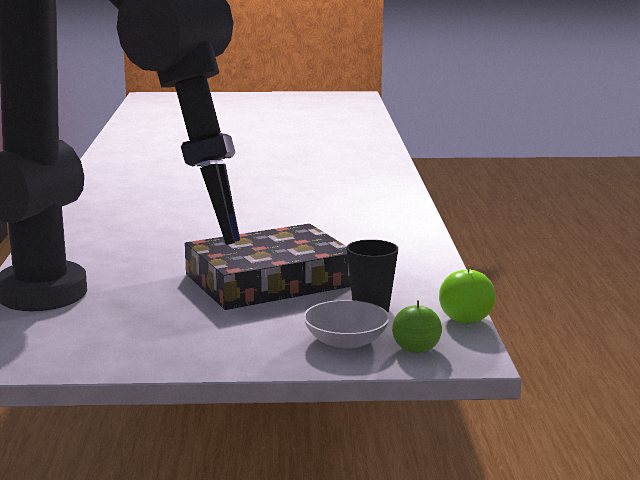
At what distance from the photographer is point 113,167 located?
7.355 ft

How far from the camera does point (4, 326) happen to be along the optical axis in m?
1.42

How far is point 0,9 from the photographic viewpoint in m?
1.36

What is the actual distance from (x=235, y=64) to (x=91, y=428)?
1.16 meters

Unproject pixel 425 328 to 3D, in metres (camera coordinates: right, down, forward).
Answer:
(0.135, 0.114, 1.313)

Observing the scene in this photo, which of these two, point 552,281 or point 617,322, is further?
point 552,281

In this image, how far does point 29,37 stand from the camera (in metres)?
1.36

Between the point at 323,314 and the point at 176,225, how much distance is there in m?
0.53

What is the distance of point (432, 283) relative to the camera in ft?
5.19

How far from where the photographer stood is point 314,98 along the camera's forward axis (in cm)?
300.0

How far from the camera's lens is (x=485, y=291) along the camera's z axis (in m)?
1.40

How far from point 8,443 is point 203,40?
1.96 meters

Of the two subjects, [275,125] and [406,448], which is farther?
[406,448]

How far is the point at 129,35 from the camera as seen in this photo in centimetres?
126.8

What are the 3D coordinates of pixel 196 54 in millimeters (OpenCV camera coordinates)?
(-153, -229, 1263)

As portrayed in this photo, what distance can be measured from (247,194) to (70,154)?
606mm

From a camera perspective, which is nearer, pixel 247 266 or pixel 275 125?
pixel 247 266
